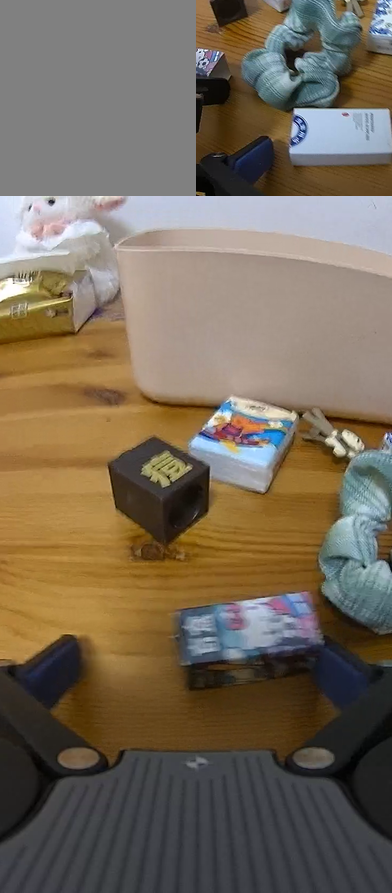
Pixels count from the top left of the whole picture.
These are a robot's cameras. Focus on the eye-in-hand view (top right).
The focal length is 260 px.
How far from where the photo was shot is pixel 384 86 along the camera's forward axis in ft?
0.585

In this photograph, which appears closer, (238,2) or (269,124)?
(269,124)

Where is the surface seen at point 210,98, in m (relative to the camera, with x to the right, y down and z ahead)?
(-0.057, 0.001, 0.171)

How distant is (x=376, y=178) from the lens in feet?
0.467

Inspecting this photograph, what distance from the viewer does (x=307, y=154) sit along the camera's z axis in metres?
0.145

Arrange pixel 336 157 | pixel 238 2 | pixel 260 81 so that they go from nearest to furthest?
1. pixel 336 157
2. pixel 260 81
3. pixel 238 2

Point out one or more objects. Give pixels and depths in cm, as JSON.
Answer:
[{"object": "white box", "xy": [341, 137], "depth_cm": 14.5}]

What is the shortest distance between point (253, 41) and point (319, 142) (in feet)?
0.404

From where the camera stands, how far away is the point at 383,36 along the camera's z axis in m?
0.179

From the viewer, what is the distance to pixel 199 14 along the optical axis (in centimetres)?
27.5

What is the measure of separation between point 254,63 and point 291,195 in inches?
3.54

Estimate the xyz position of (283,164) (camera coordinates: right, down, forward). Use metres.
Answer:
(-0.008, 0.041, 0.158)

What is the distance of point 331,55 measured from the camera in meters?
0.170

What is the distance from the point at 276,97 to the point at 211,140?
59mm

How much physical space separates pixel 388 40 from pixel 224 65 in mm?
125

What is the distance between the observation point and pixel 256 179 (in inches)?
4.72

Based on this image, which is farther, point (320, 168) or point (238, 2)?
point (238, 2)

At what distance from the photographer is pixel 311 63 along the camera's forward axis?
0.564ft
